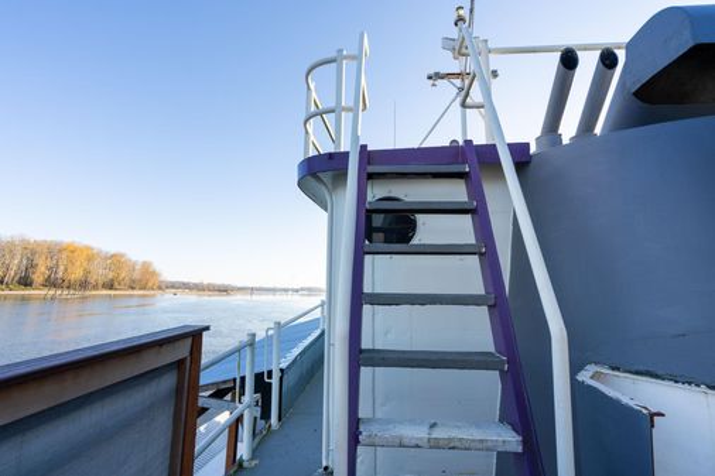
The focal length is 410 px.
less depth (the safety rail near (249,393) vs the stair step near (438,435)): The stair step
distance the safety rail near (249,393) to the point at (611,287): 267 cm
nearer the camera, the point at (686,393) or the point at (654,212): The point at (686,393)
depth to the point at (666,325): 169 cm
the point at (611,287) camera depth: 189 cm
